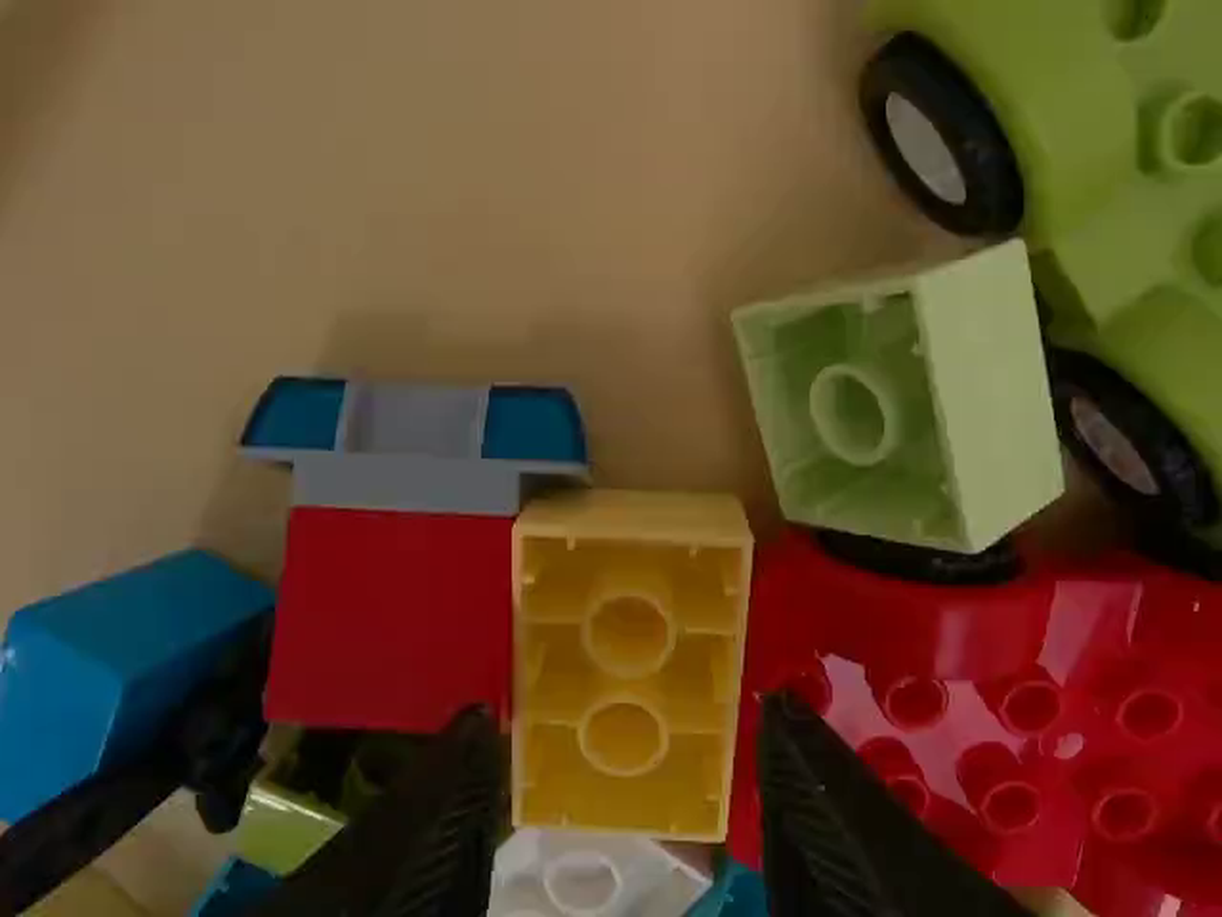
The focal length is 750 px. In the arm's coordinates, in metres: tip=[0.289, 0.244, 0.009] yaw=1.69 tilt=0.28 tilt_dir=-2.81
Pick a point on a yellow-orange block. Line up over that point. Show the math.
Yellow-orange block: pixel (631, 619)
Spot straight below the gripper: (634, 708)
Offset right in the image ~ -0.001 m
Offset up in the image ~ 0.012 m
Image right, in the arm's axes = (cos(yaw), sin(yaw)) = (cos(1.69), sin(1.69)) = (-0.119, 0.993)
Image up, in the arm's axes = (-sin(yaw), cos(yaw)) = (-0.993, -0.119)
Move = offset right * image right + offset up * image up = -0.001 * (-0.119, 0.993) + 0.012 * (-0.993, -0.119) = (-0.012, -0.002) m
Goal = tip + move = (0.289, 0.244) + (-0.012, -0.002) = (0.277, 0.242) m
Length of the move = sqrt((-0.012)**2 + (-0.002)**2) = 0.012 m
Already lined up (within 0.02 m)? 0.012 < 0.02, so yes
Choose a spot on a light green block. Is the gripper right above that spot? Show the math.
Light green block: pixel (907, 402)
Spot straight below the gripper: (634, 708)
Offset right in the image ~ 0.032 m
Offset up in the image ~ 0.042 m
Image right, in the arm's axes = (cos(yaw), sin(yaw)) = (cos(1.69), sin(1.69)) = (-0.119, 0.993)
Image up, in the arm's axes = (-sin(yaw), cos(yaw)) = (-0.993, -0.119)
Move = offset right * image right + offset up * image up = 0.032 * (-0.119, 0.993) + 0.042 * (-0.993, -0.119) = (-0.046, 0.027) m
Goal = tip + move = (0.289, 0.244) + (-0.046, 0.027) = (0.243, 0.271) m
Length of the move = sqrt((-0.046)**2 + 0.027**2) = 0.053 m
Lined up (within 0.02 m)? 0.053 >= 0.02, so no
